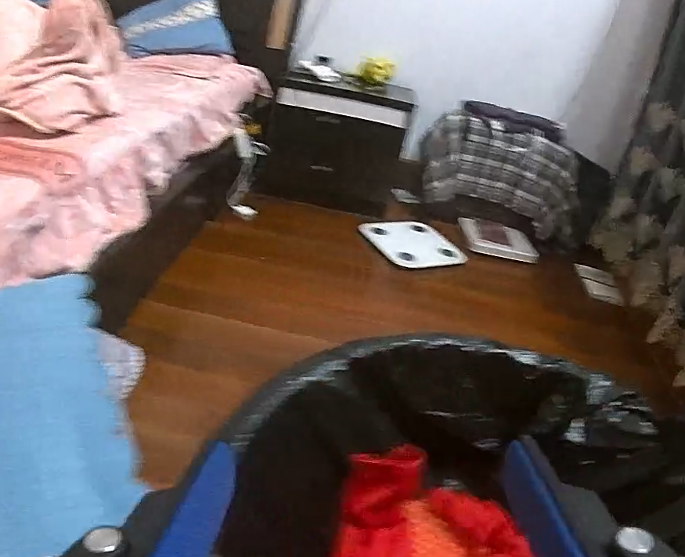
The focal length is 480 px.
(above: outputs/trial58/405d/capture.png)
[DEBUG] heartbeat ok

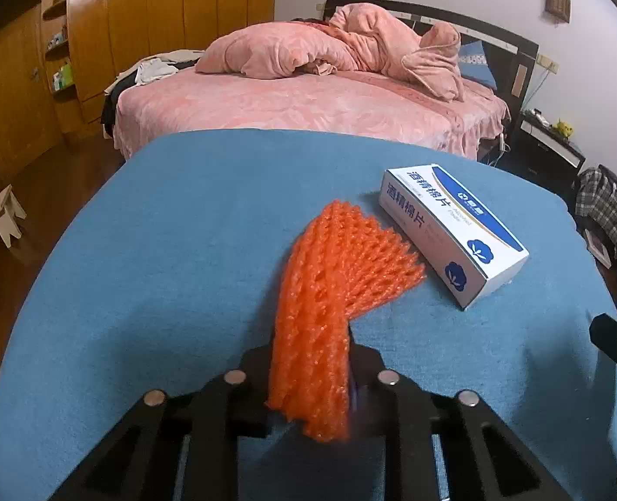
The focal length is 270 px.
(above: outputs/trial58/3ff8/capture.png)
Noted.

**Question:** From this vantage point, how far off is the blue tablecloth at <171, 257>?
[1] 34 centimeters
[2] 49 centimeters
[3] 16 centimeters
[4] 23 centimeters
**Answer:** 3

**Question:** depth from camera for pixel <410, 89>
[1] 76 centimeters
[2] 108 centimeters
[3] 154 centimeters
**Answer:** 1

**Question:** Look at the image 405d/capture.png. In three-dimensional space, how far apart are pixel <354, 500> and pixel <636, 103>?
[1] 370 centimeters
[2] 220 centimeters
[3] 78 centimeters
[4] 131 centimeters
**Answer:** 2

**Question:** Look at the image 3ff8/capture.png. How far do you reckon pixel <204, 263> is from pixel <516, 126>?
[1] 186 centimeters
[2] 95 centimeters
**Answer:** 1

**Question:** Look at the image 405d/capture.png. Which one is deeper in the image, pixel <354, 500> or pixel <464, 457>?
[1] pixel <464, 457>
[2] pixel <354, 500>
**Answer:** 1

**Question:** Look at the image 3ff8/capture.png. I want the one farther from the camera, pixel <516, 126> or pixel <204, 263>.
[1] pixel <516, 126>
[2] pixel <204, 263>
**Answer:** 1

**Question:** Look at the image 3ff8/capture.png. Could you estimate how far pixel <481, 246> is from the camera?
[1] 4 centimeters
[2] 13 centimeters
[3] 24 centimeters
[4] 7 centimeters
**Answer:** 2

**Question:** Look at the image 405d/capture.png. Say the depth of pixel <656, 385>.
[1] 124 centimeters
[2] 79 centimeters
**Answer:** 1

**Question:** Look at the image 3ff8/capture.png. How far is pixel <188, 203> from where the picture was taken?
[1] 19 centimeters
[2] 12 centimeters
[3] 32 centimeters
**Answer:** 1

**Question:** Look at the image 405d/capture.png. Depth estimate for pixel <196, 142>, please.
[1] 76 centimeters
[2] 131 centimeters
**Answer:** 2

